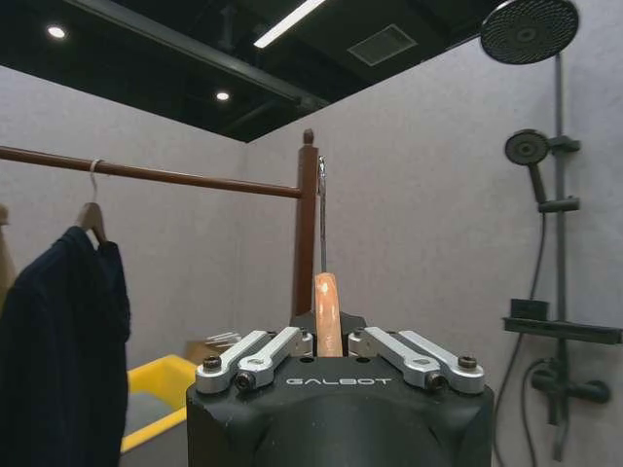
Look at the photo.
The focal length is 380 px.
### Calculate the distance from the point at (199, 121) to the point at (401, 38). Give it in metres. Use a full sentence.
The Euclidean distance from the point at (199, 121) to the point at (401, 38) measures 3.406 metres.

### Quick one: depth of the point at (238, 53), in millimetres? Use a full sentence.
Looking through the camera, the point at (238, 53) is about 4841 millimetres away.

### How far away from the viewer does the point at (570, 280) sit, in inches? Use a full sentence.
The point at (570, 280) lies at roughly 45.3 inches from the camera.

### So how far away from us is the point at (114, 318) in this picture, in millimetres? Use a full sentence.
The estimated depth of the point at (114, 318) from the camera is 617 millimetres.

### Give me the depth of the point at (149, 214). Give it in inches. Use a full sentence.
The camera sees the point at (149, 214) at a depth of 93.2 inches.

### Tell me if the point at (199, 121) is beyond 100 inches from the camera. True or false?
True

